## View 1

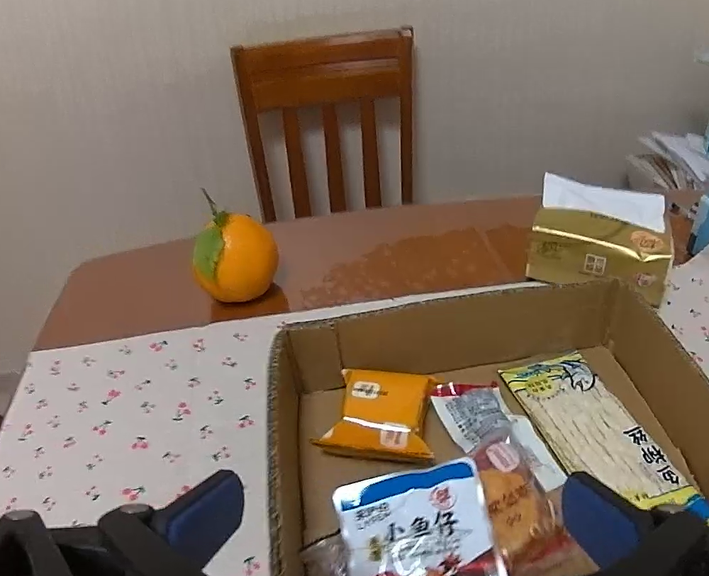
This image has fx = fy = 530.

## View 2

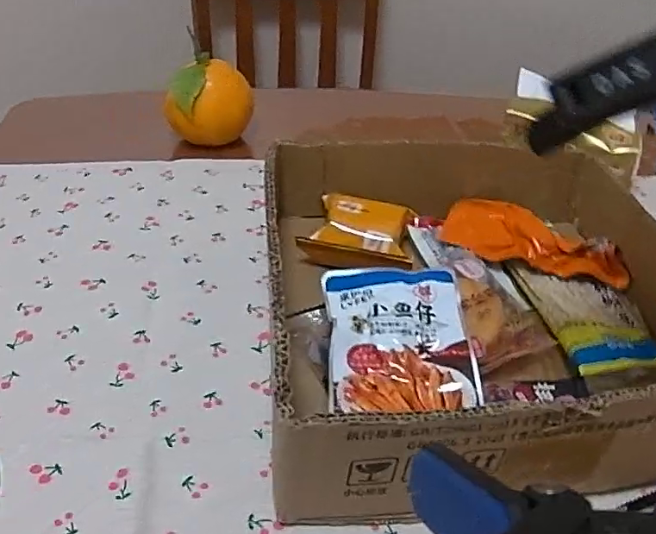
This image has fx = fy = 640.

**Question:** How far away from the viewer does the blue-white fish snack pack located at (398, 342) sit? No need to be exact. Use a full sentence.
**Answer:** The depth of the blue-white fish snack pack located at (398, 342) is 32 cm.

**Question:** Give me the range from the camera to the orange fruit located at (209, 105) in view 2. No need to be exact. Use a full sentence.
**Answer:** The camera sees the orange fruit located at (209, 105) in view 2 at a depth of 53 cm.

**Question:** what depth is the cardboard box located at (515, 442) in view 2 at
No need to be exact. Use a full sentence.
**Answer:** The camera is separated from the cardboard box located at (515, 442) in view 2 by 25 cm.

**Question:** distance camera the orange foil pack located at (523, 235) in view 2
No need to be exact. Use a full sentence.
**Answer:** From the lens, the orange foil pack located at (523, 235) in view 2 is about 41 cm away.

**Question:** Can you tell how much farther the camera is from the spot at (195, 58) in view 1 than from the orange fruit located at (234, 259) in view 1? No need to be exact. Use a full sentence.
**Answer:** Along the depth axis, the spot at (195, 58) in view 1 lies beyond the orange fruit located at (234, 259) in view 1 by 61 cm.

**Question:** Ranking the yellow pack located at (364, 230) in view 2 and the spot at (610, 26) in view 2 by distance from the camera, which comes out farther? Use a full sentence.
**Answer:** Of the yellow pack located at (364, 230) in view 2 and the spot at (610, 26) in view 2, the one sitting further away is the spot at (610, 26) in view 2.

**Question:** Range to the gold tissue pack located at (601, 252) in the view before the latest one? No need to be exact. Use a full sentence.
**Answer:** The gold tissue pack located at (601, 252) in the view before the latest one lies at roughly 42 cm from the camera.

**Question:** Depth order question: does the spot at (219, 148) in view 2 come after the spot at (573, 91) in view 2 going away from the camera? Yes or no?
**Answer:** Yes.

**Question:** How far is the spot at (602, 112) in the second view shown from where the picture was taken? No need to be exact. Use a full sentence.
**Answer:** Looking through the camera, the spot at (602, 112) in the second view shown is about 23 cm away.

